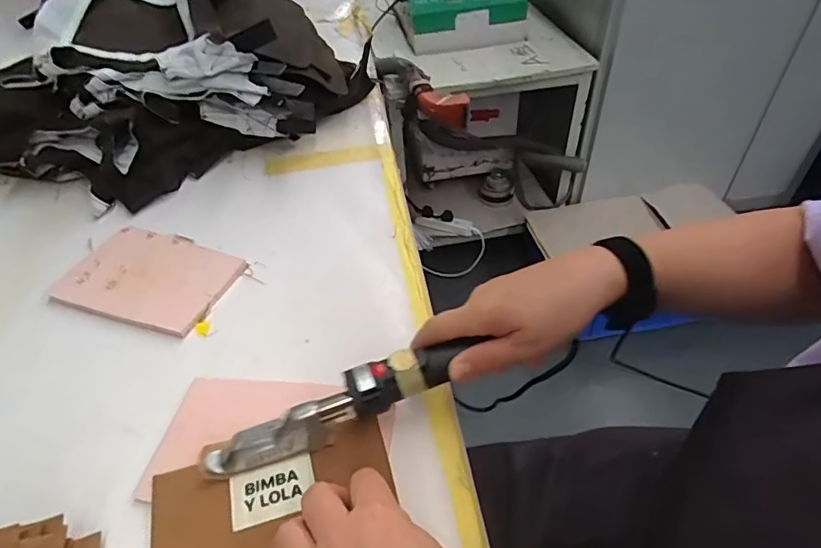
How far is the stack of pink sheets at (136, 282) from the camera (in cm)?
51.4
